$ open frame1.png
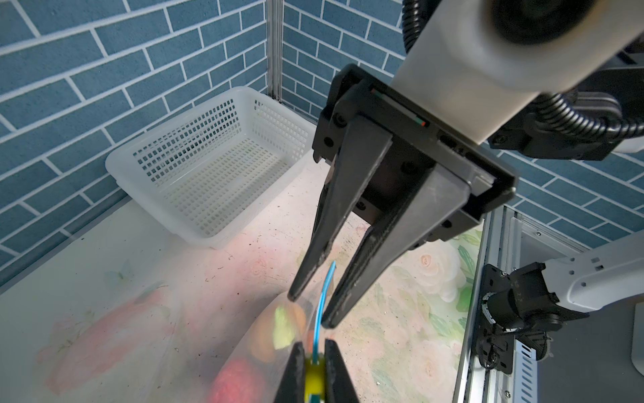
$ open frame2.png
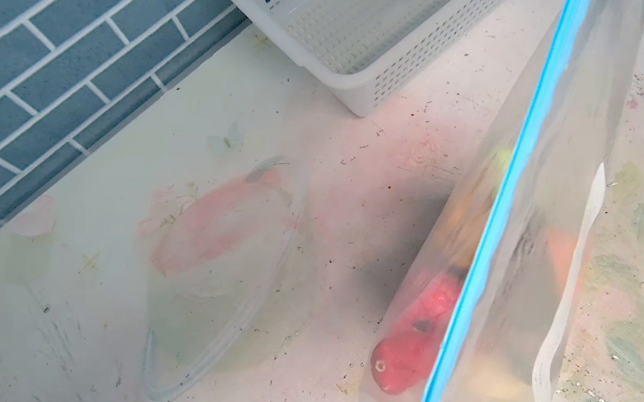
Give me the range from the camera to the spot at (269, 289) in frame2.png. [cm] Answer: 44.5 cm.
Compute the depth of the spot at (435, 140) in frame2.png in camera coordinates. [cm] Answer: 47.2 cm.
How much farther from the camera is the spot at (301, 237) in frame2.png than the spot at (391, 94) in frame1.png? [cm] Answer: 35.5 cm.
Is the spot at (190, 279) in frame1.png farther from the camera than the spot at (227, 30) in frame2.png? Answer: No.
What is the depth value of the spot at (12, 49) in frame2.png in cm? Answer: 49.6 cm.
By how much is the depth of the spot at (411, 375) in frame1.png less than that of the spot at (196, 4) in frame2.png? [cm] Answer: 20.0 cm.
